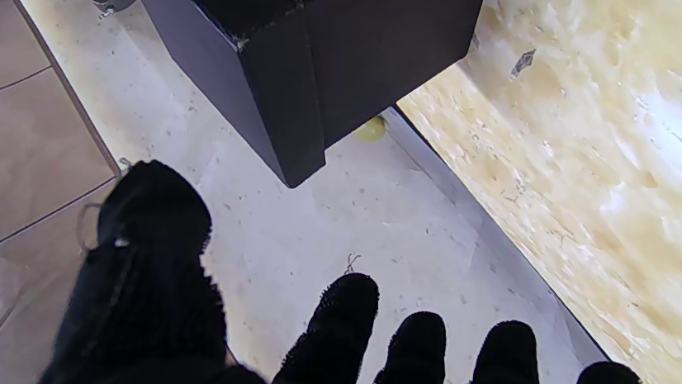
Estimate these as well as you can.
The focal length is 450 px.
Checking: how far is the spot at pixel [435, 27] from the box at [310, 10], in centimetres?
about 10.9 cm
In this photo, does the box at [310, 10] lie less than 30 cm from the point the shot was taken from?
yes
As seen in the photo, which lies farther from the camera: the spot at pixel [275, 329] or the spot at pixel [447, 58]?
the spot at pixel [275, 329]
